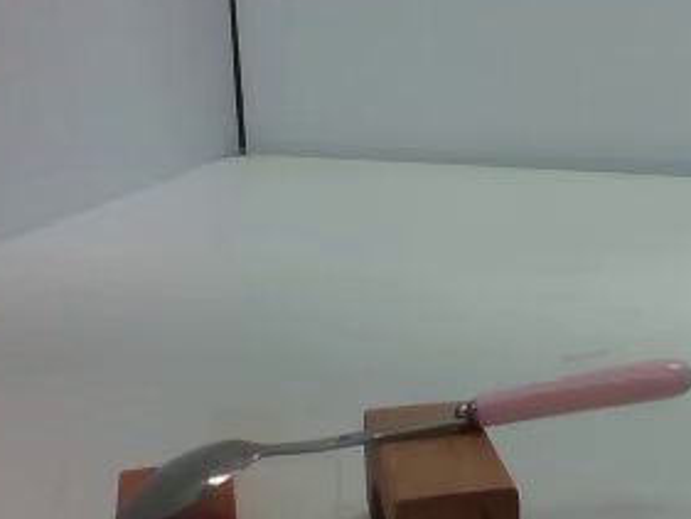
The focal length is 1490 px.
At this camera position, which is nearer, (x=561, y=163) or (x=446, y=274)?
(x=446, y=274)

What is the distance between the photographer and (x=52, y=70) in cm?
75.9

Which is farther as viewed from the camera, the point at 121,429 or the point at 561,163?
the point at 561,163

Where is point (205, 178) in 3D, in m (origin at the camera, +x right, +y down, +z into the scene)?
(-0.082, -0.048, 0.891)

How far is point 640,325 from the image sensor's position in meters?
0.570

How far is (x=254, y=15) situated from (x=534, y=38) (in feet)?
0.584

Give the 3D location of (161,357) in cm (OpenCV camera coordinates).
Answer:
(-6.8, 3.7, 56.3)

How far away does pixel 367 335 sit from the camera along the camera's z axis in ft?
1.896

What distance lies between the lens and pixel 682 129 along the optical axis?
838 mm

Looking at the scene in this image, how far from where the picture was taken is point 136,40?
0.820 meters

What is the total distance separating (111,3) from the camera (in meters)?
0.797

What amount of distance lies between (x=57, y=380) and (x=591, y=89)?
416mm

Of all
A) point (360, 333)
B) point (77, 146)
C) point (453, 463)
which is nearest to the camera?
point (453, 463)

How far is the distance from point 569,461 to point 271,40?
0.529 m

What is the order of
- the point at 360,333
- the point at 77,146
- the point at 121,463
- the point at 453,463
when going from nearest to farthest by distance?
1. the point at 453,463
2. the point at 121,463
3. the point at 360,333
4. the point at 77,146

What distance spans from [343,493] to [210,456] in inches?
2.09

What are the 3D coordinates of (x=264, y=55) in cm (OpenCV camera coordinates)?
(-5.0, -12.6, 92.9)

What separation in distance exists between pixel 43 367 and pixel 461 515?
24.5 centimetres

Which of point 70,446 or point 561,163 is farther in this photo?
point 561,163

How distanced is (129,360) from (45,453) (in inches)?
3.47

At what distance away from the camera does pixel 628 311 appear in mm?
589

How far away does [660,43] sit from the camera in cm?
83.0

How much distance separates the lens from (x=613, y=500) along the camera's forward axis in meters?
0.416
